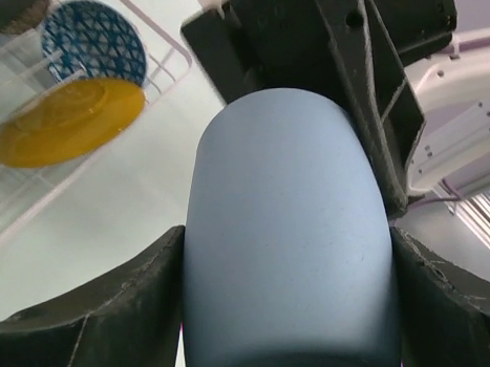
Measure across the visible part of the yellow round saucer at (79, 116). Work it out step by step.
True span ≈ 14.2 cm
Edges: (1, 162), (135, 85)
Span in pixels = √((135 − 1)² + (162 − 85)²) = 155 px
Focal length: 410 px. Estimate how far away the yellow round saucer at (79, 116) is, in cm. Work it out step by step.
Depth = focal length × true span ÷ span in pixels = 410 × 14.2 ÷ 155 = 37.6 cm
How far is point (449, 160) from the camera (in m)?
0.527
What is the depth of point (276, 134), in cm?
13.6
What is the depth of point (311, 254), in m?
0.105
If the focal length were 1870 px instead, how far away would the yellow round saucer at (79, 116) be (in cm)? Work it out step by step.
Depth = focal length × true span ÷ span in pixels = 1870 × 14.2 ÷ 155 = 171.3 cm
